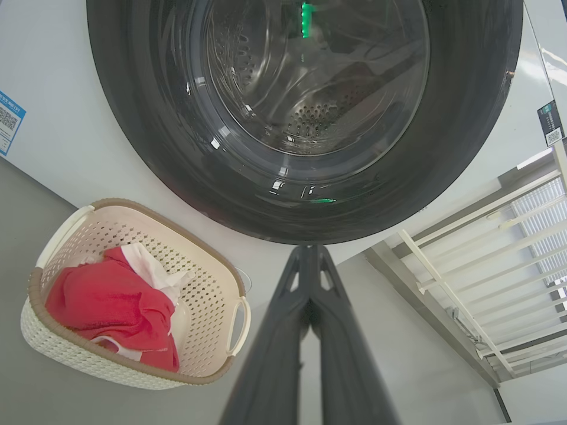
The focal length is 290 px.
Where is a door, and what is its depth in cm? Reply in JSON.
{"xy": [463, 118], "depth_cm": 35.5}
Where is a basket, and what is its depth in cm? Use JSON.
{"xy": [215, 277], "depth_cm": 54.2}
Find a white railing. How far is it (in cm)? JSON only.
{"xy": [491, 236], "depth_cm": 165.7}
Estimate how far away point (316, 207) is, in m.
0.44
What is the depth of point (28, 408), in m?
0.33
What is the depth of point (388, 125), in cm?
40.5
